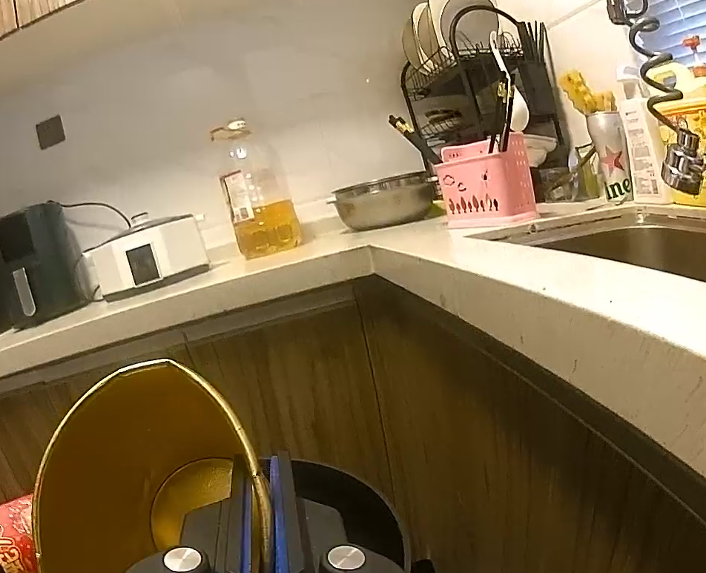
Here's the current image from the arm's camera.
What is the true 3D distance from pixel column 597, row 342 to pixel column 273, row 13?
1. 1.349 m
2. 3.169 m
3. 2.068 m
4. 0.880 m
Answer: 1
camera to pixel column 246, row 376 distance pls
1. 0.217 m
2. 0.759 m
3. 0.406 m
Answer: 2
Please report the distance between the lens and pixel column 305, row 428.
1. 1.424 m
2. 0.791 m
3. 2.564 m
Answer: 2
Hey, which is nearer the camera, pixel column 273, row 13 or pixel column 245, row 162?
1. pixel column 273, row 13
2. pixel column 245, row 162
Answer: 2
